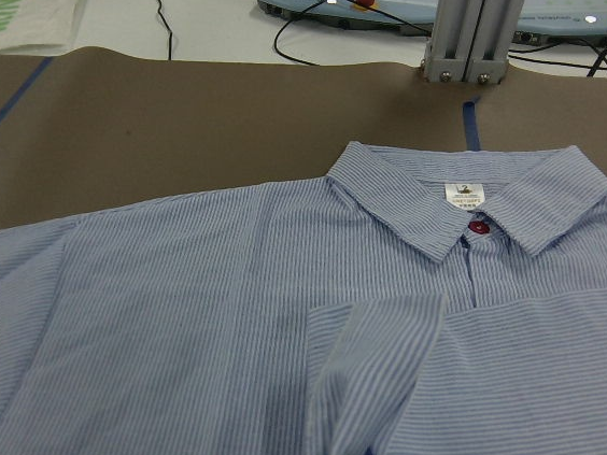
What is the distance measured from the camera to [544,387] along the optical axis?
25.6 centimetres

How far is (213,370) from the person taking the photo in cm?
25.9

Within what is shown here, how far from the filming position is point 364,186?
35.4 cm

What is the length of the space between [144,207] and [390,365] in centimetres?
21.2

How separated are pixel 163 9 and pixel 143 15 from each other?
0.035 metres

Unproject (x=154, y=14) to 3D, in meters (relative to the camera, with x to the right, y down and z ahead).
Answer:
(-0.235, -0.336, 0.780)

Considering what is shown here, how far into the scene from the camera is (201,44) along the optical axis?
2.356 feet

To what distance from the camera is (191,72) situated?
0.462 m

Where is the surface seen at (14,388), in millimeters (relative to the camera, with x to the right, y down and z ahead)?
(-147, 82, 250)

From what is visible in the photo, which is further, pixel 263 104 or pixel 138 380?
pixel 263 104

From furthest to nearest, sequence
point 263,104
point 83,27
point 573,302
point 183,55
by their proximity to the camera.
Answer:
point 83,27
point 183,55
point 263,104
point 573,302

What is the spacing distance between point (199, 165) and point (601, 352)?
0.283 metres

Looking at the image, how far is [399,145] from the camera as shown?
15.40 inches

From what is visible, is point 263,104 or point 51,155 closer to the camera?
point 51,155

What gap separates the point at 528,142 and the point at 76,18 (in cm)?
69.9

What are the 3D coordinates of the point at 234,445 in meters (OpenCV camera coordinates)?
(-0.032, 0.102, 0.232)

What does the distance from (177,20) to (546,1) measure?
0.560 m

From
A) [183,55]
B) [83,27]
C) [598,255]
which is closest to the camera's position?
[598,255]

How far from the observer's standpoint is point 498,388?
10.04 inches

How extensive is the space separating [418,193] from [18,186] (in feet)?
0.936

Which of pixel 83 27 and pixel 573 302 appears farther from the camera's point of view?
pixel 83 27

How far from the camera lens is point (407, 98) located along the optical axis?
0.433 meters

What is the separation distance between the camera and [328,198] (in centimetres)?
34.8
